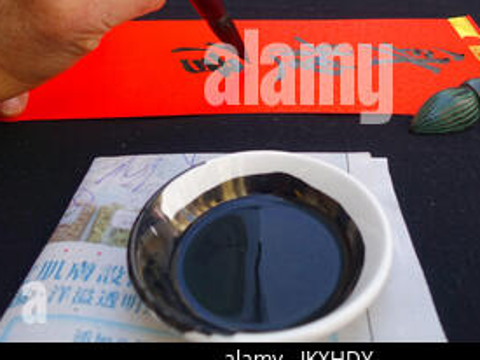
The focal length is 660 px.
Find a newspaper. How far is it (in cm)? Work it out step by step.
Position in the image: (105, 285)
Edges: (32, 268), (416, 261)
Apparent size = √((416 - 32)² + (268 - 261)²) = 384 px
True size ≈ 14.7 cm
Distance = focal length · true size / apparent size = 660 · 14.7 / 384 = 25.3 cm
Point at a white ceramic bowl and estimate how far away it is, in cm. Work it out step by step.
Position in the image: (313, 179)
Edges: (142, 214), (390, 252)
Apparent size = √((390 - 142)² + (252 - 214)²) = 251 px
True size ≈ 9.7 cm
Distance = focal length · true size / apparent size = 660 · 9.7 / 251 = 25.5 cm
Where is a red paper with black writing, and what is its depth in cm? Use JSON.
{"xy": [184, 70], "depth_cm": 38.6}
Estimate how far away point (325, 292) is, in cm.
23.3
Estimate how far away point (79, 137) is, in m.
0.332
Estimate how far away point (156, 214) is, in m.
0.246
